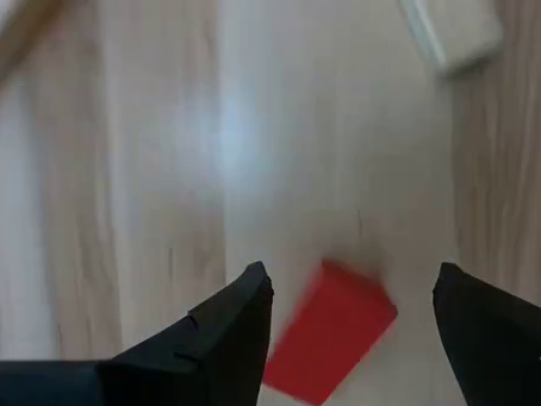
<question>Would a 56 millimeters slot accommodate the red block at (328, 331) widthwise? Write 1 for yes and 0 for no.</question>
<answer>1</answer>
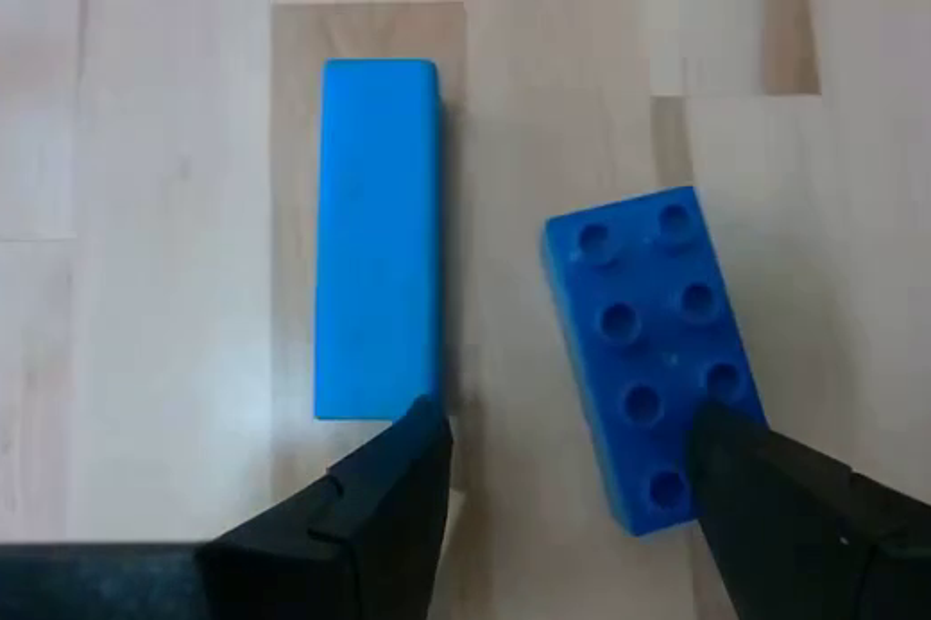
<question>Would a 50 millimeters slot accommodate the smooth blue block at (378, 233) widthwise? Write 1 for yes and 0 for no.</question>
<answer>1</answer>
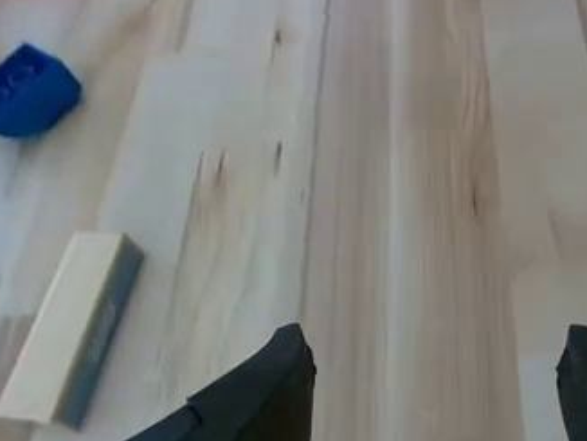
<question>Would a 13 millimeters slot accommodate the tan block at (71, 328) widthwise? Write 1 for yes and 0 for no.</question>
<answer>0</answer>
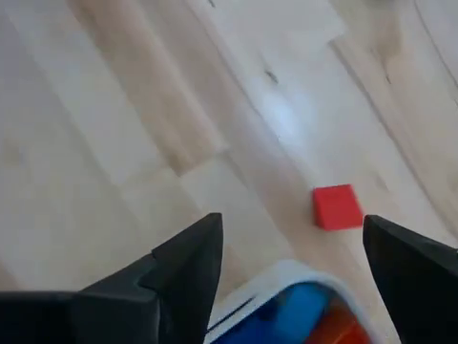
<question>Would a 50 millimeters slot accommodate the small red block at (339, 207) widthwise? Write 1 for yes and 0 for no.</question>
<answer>1</answer>
